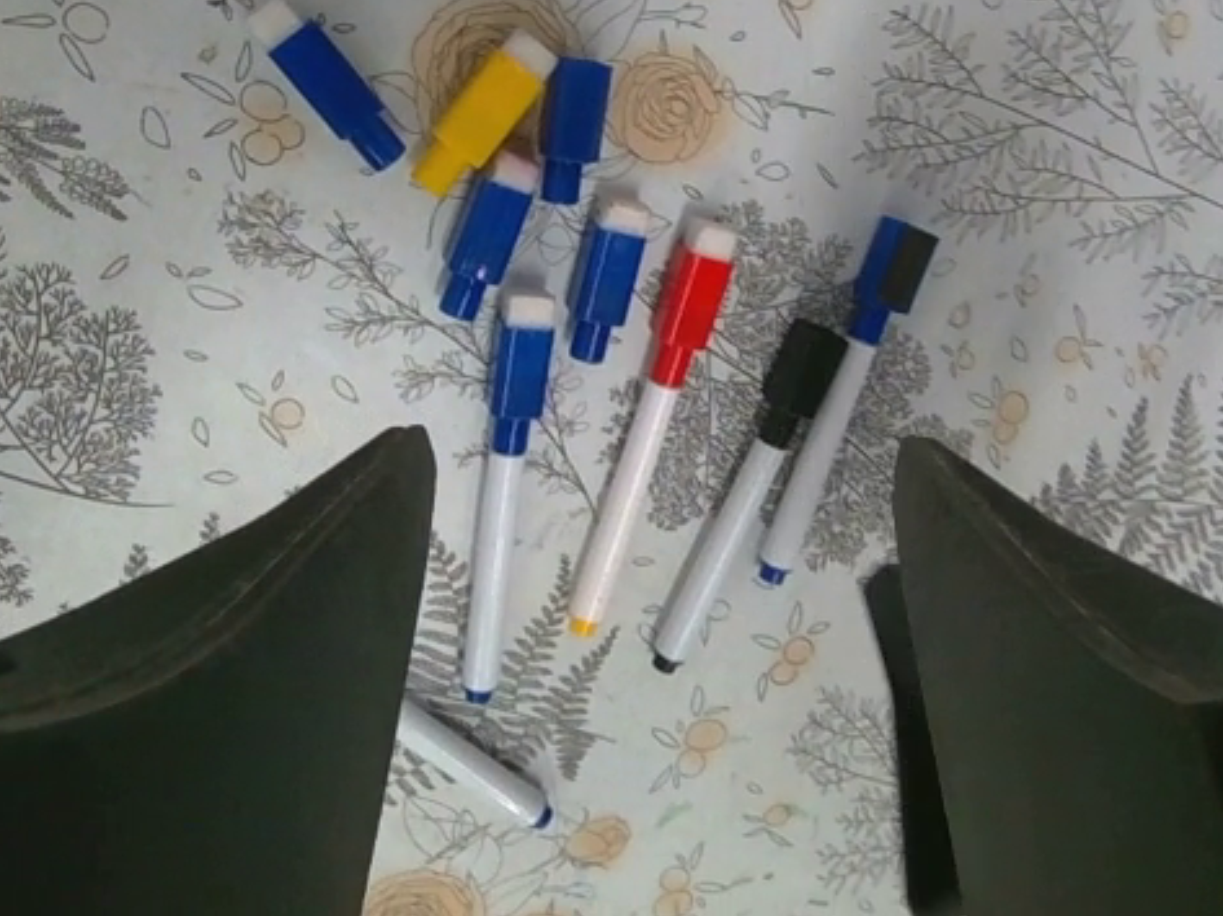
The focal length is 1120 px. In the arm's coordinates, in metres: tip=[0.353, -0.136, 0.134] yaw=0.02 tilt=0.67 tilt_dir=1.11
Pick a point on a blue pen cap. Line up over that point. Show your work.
Blue pen cap: at (577, 91)
Going straight down, the gripper lands at: (500, 261)
Error right in the image ≈ 0.019 m
Error up in the image ≈ 0.038 m
Image right, in the arm's axes = (cos(yaw), sin(yaw)) = (cos(0.02), sin(0.02)) = (1.000, 0.020)
Image up, in the arm's axes = (-sin(yaw), cos(yaw)) = (-0.020, 1.000)
Move = error right · image right + error up · image up = 0.019 · (1.000, 0.020) + 0.038 · (-0.020, 1.000) = (0.018, 0.038) m
Goal = tip + move = (0.353, -0.136) + (0.018, 0.038) = (0.371, -0.098) m
Length of the move = √(0.018² + 0.038²) = 0.042 m
Lined up before moving (within 0.02 m)? 0.042 ≥ 0.02, so no
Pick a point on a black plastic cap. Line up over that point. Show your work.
Black plastic cap: at (813, 345)
Going straight down, the gripper lands at: (500, 261)
Error right in the image ≈ 0.080 m
Error up in the image ≈ -0.030 m
Image right, in the arm's axes = (cos(yaw), sin(yaw)) = (cos(0.02), sin(0.02)) = (1.000, 0.020)
Image up, in the arm's axes = (-sin(yaw), cos(yaw)) = (-0.020, 1.000)
Move = error right · image right + error up · image up = 0.080 · (1.000, 0.020) + (-0.030) · (-0.020, 1.000) = (0.081, -0.028) m
Goal = tip + move = (0.353, -0.136) + (0.081, -0.028) = (0.434, -0.164) m
Length of the move = √(0.081² + (-0.028)²) = 0.086 m
Lined up before moving (within 0.02 m)? 0.086 ≥ 0.02, so no
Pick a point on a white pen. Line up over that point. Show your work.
White pen: at (531, 311)
Going straight down, the gripper lands at: (500, 261)
Error right in the image ≈ 0.007 m
Error up in the image ≈ -0.012 m
Image right, in the arm's axes = (cos(yaw), sin(yaw)) = (cos(0.02), sin(0.02)) = (1.000, 0.020)
Image up, in the arm's axes = (-sin(yaw), cos(yaw)) = (-0.020, 1.000)
Move = error right · image right + error up · image up = 0.007 · (1.000, 0.020) + (-0.012) · (-0.020, 1.000) = (0.007, -0.012) m
Goal = tip + move = (0.353, -0.136) + (0.007, -0.012) = (0.360, -0.148) m
Length of the move = √(0.007² + (-0.012)²) = 0.014 m
Lined up before moving (within 0.02 m)? 0.014 < 0.02, so yes
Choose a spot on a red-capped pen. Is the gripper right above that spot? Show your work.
Red-capped pen: at (699, 272)
Going straight down, the gripper lands at: (500, 261)
Error right in the image ≈ 0.048 m
Error up in the image ≈ -0.007 m
Image right, in the arm's axes = (cos(yaw), sin(yaw)) = (cos(0.02), sin(0.02)) = (1.000, 0.020)
Image up, in the arm's axes = (-sin(yaw), cos(yaw)) = (-0.020, 1.000)
Move = error right · image right + error up · image up = 0.048 · (1.000, 0.020) + (-0.007) · (-0.020, 1.000) = (0.048, -0.006) m
Goal = tip + move = (0.353, -0.136) + (0.048, -0.006) = (0.401, -0.142) m
Length of the move = √(0.048² + (-0.006)²) = 0.048 m
Lined up (within 0.02 m)? 0.048 ≥ 0.02, so no
